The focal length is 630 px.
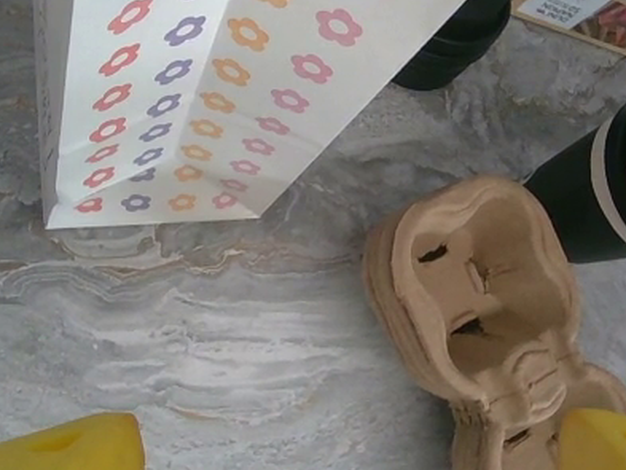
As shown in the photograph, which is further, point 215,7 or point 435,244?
point 435,244

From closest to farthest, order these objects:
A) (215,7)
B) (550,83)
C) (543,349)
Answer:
(215,7), (543,349), (550,83)

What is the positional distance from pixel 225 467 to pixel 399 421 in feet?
0.331

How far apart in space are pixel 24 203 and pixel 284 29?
0.191 meters

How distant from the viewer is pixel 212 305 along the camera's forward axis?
33.7 centimetres

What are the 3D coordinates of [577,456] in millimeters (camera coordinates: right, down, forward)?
(37, 31, 87)

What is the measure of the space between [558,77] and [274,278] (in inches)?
10.95

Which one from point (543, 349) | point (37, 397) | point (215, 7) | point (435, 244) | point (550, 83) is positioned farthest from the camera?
point (550, 83)

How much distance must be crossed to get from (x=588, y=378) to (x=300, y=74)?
234 mm

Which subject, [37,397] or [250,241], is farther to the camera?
[250,241]

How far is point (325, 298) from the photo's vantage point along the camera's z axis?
36.0cm

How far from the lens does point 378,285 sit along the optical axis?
0.315 m

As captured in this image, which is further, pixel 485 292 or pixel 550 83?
pixel 550 83

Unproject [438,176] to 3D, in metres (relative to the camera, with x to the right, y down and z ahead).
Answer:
(0.083, -0.039, 0.407)

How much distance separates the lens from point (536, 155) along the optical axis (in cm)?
44.0

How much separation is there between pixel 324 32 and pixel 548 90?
0.328 metres

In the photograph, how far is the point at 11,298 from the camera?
1.000 feet

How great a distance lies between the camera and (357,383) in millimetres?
354

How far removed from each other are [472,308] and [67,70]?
0.263 metres

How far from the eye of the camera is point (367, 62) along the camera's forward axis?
0.628 ft

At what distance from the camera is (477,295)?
358mm

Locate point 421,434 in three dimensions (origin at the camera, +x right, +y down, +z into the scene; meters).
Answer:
(0.062, 0.114, 0.361)

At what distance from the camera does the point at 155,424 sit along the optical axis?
12.36 inches
